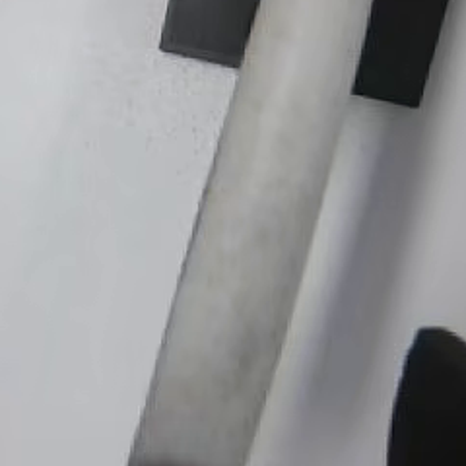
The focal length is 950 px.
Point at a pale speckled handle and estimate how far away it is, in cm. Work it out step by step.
Position in the image: (243, 270)
Edges: (226, 122), (333, 152)
Apparent span = √((333 − 226)² + (152 − 122)²) = 111 px
Real span ≈ 1.7 cm
Depth = focal length × real span ÷ apparent span = 950 × 1.7 ÷ 111 = 14.5 cm
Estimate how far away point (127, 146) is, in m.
0.290
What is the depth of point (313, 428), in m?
0.294
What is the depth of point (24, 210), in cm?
29.6
